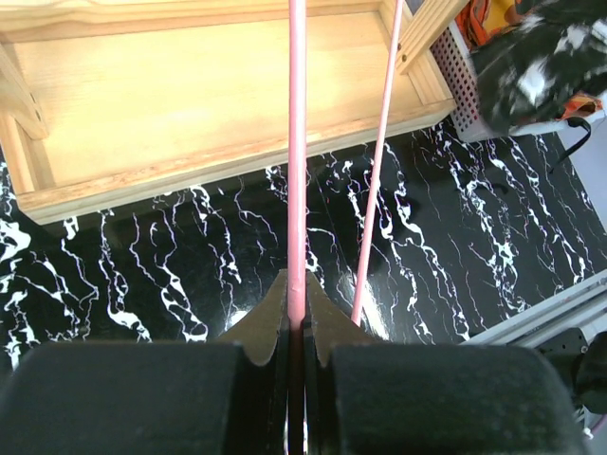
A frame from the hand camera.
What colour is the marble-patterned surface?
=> It is black with white veins.
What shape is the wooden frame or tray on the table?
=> It looks rectangular, with straight raised edges.
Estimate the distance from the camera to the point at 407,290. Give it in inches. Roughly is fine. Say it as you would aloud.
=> twenty inches
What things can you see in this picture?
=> I can see a wooden tray-like frame, a black and white marble-patterned surface, thin pink cords or rods, a pale perforated basket with orange items, a shiny black object, and the dark gripper.
